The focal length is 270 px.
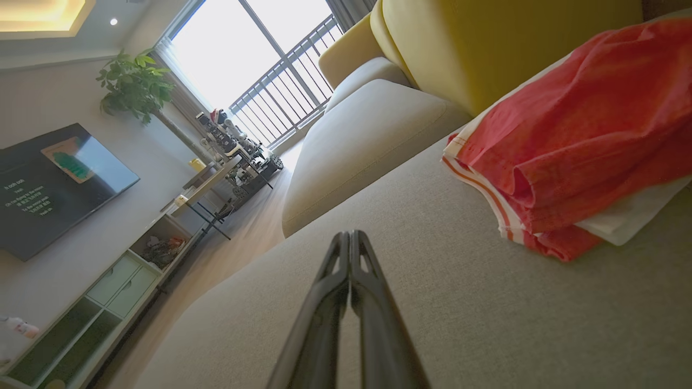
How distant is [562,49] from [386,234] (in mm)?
493

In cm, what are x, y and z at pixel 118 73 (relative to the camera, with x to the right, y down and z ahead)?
(-235.4, -125.8, 268.5)

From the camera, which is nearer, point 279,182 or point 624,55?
point 624,55

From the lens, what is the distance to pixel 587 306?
14.8cm

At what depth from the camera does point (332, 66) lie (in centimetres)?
258.3

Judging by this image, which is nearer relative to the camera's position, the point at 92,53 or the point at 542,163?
the point at 542,163

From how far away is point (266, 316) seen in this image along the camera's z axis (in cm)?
33.6

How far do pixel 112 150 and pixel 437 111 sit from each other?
325.6 cm

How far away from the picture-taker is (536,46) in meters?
0.475

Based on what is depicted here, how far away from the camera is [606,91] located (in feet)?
0.546

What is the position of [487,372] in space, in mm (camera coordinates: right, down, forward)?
(85, 107, 157)

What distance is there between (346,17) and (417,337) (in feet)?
12.122

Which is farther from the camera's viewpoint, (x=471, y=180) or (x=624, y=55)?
(x=471, y=180)

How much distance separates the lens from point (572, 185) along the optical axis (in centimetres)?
15.5

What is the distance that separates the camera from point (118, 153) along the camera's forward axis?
2.665 meters

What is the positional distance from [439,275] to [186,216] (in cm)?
295.3

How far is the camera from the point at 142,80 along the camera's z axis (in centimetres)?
282.3

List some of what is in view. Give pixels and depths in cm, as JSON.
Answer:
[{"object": "television", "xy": [60, 184], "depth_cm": 206.7}]
